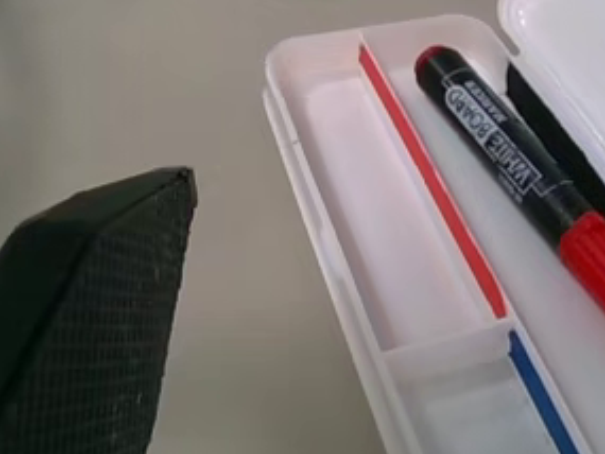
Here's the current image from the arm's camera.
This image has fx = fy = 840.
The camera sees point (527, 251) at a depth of 25.8cm.
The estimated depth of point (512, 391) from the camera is 22.3cm.
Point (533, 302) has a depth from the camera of 24.4cm.
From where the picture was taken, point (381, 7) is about 36.3cm away.
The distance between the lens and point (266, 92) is 31.9cm.
